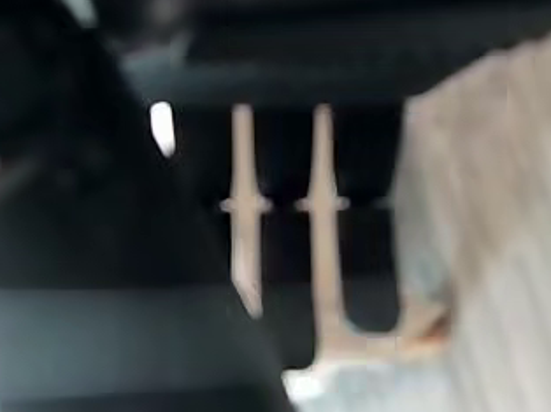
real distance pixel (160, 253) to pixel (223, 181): 75 mm.
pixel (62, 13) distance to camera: 61 mm.
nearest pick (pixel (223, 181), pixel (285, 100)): Pixel (285, 100).
